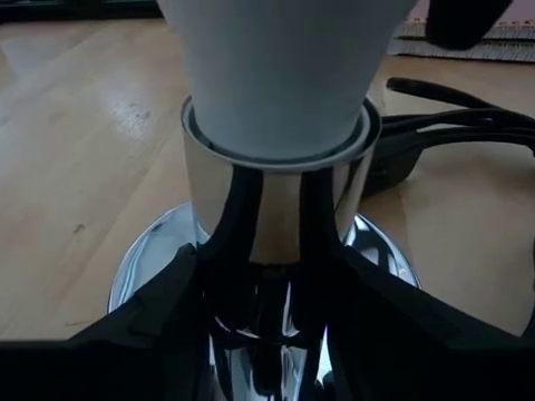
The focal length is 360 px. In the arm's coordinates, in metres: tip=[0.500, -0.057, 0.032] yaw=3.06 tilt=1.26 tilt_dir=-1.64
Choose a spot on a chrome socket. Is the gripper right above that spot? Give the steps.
Chrome socket: pixel (261, 257)
Going straight down, the gripper lands at: (267, 322)
Offset right in the picture ≈ -0.004 m
Offset up in the picture ≈ -0.018 m, ignoring height (the point only appears above the landing spot because of the viewpoint)
Picture right, in the arm's axes = (cos(yaw), sin(yaw)) = (cos(3.06), sin(3.06)) = (-0.997, 0.082)
Picture up, in the arm's axes = (-sin(yaw), cos(yaw)) = (-0.082, -0.997)
Move = offset right * picture right + offset up * picture up = -0.004 * (-0.997, 0.082) + (-0.018) * (-0.082, -0.997) = (0.005, 0.018) m
Goal = tip + move = (0.500, -0.057) + (0.005, 0.018) = (0.505, -0.039) m
Length of the move = sqrt(0.005^2 + 0.018^2) = 0.019 m
Lined up (within 0.02 m)? 0.019 < 0.02, so yes
